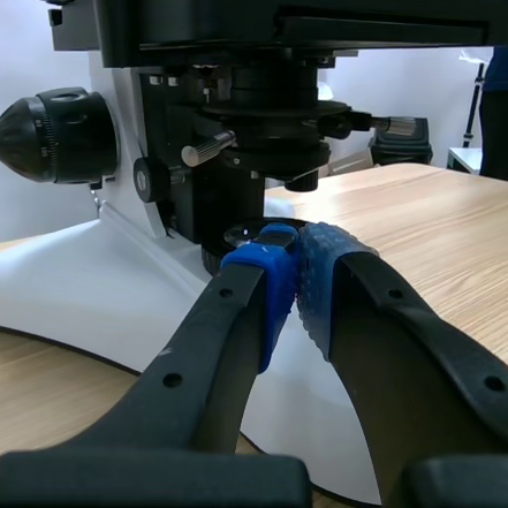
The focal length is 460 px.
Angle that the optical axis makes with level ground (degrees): 24 deg
